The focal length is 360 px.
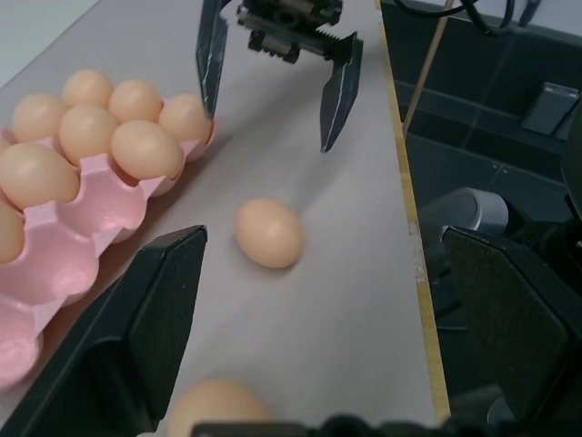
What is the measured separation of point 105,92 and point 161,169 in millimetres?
104

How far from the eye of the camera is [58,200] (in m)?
0.207

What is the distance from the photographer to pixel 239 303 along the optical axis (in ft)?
0.664

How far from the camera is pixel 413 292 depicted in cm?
21.2

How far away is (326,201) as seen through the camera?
10.08 inches

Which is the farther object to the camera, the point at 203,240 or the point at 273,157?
the point at 273,157

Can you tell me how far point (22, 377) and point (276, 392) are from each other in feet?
0.388

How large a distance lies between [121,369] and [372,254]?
187 millimetres

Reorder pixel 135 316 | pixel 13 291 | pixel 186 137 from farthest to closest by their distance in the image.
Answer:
pixel 186 137 > pixel 13 291 > pixel 135 316

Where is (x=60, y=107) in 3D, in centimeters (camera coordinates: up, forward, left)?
(8.0, 25.1, 16.4)

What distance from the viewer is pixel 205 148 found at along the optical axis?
0.888ft

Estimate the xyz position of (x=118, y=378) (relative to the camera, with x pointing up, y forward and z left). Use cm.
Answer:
(-2.7, 6.1, 2.9)

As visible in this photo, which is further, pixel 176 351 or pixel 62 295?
pixel 62 295

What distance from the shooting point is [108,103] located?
0.893 ft

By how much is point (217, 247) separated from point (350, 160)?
0.421 ft

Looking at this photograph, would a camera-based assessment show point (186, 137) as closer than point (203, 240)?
No

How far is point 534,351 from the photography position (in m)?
0.067

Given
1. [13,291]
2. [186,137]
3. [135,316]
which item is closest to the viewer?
[135,316]

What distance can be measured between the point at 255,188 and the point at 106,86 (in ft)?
0.476

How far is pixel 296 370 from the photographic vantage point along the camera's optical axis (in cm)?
18.0

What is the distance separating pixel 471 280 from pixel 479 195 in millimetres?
328

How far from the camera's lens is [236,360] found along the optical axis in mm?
182

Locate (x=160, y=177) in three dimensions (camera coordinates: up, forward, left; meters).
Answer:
(0.027, 0.225, 0.082)
